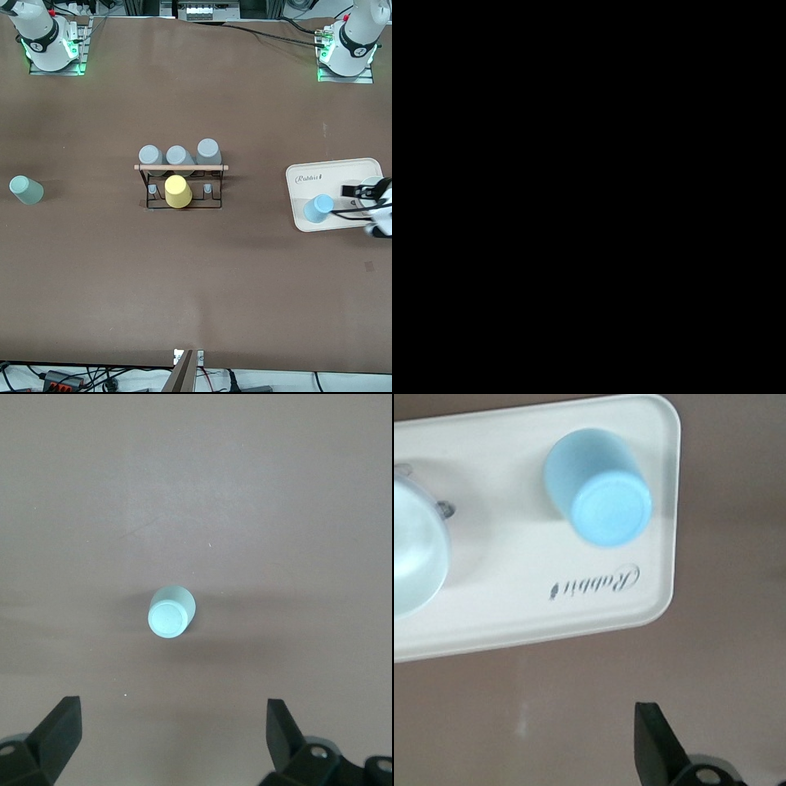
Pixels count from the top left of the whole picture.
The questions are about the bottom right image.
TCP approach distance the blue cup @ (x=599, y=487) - 13.5cm
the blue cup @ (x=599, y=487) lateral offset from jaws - right: 5.4cm
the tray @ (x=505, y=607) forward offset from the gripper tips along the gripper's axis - 26.3cm
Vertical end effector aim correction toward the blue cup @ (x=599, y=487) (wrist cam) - up
